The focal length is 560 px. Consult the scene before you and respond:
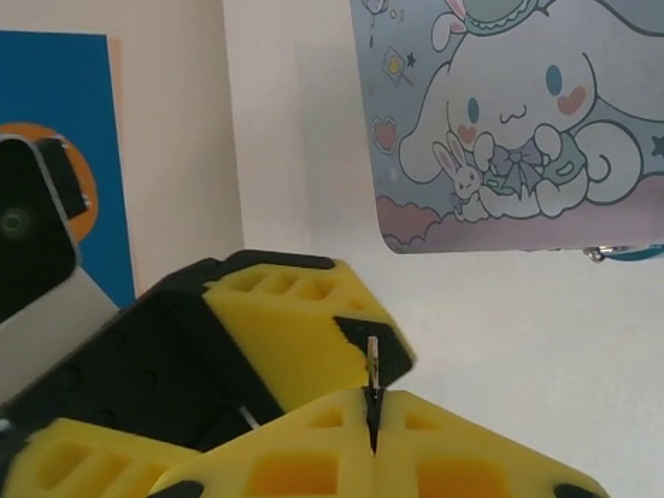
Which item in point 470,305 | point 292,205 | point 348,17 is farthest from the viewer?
point 292,205

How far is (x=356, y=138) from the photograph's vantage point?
0.408 m

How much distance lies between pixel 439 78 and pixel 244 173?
0.502 meters

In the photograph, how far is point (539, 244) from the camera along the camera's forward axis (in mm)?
159

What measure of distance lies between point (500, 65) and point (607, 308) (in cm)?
12.2

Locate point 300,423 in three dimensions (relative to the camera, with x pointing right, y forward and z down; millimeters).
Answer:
(-4, 79, 24)

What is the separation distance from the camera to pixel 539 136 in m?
0.153

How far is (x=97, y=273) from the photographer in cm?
71.2

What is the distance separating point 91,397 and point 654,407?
201mm

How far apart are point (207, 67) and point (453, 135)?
0.627 metres

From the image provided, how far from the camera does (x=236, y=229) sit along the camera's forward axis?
0.778 metres

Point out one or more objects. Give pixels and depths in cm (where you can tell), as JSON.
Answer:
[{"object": "table", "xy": [558, 348], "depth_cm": 25.5}, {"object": "padlock", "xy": [629, 253]}, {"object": "tin", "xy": [600, 92], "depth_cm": 13.2}, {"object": "key", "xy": [373, 362]}]

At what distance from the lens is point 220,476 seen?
67mm

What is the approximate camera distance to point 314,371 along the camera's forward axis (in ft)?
0.501

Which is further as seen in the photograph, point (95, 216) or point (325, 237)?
point (95, 216)

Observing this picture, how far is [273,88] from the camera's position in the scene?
21.66 inches

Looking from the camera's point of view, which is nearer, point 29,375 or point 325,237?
point 29,375

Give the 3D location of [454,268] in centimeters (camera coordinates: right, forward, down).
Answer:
(7.1, 31.9, 1.1)
